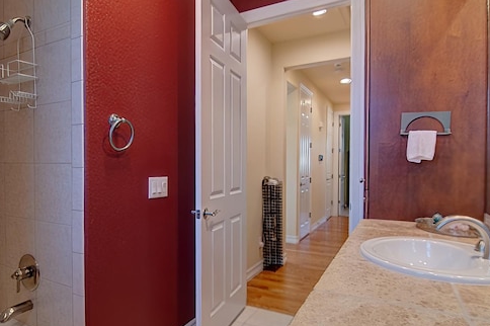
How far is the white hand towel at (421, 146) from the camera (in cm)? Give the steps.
Edge pixels: (419, 130), (419, 163)
True size ≈ 18.7 cm
Apparent size = 163 - 130 = 33 px
Focal length ≈ 300 px
Depth = focal length * true size / apparent size = 300 * 18.7 / 33 = 170.0 cm
